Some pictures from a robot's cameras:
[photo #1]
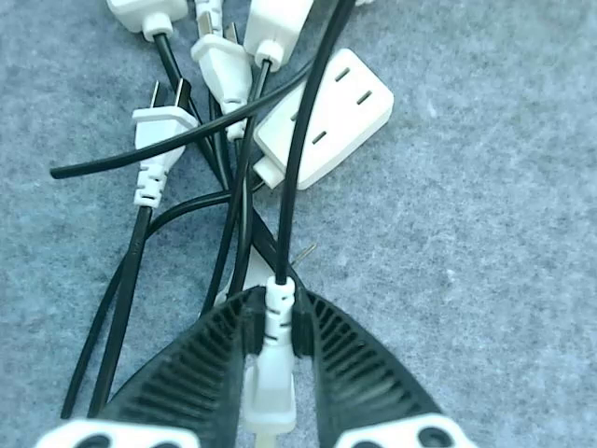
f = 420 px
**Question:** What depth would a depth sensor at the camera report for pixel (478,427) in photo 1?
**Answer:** Around 6.5 inches.

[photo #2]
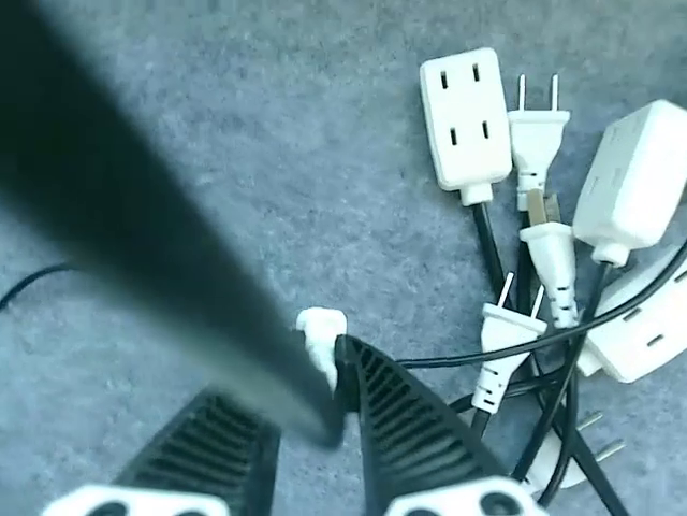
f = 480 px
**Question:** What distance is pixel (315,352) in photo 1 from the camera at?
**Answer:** The depth is 4.0 inches.

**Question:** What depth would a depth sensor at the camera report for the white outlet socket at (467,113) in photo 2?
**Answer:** Close to 7.1 inches.

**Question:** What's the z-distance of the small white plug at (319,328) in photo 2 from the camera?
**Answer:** Looks like 5.1 inches.

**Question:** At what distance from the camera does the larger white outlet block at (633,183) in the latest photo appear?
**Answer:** The larger white outlet block at (633,183) in the latest photo sits about 6.3 inches away.

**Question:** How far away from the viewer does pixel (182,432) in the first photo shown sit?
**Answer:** Its depth is about 3.0 inches.

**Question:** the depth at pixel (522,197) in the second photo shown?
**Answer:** Roughly 7.5 inches.

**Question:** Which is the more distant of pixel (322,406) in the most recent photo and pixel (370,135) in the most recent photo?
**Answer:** It would be pixel (370,135) in the most recent photo.

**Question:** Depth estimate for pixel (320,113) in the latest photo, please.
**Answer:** Roughly 8.2 inches.

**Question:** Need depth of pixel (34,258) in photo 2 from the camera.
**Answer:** Looks like 8.9 inches.

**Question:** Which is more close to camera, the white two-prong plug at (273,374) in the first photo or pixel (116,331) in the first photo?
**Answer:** The white two-prong plug at (273,374) in the first photo, it seems.

